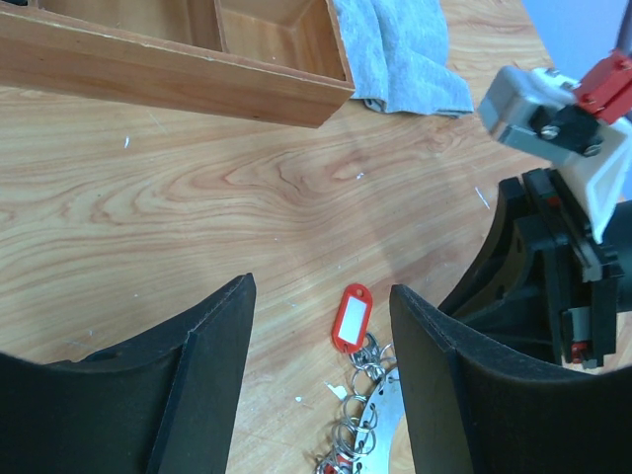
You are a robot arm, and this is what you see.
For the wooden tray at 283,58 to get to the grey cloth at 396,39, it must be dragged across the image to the right.
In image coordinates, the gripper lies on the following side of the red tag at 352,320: left.
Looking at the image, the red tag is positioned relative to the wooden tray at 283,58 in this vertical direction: down.
